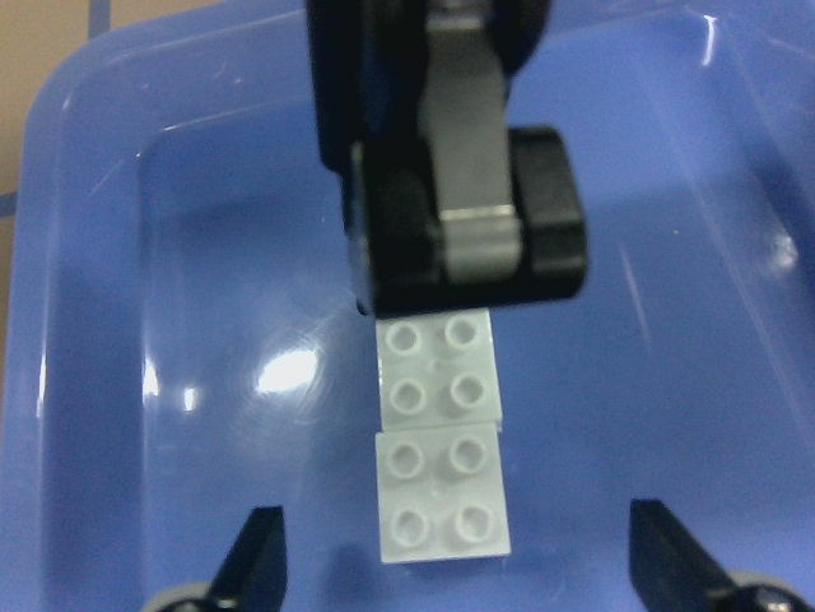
range to the white block near (x=439, y=483) from gripper tips = 0.8 inches.
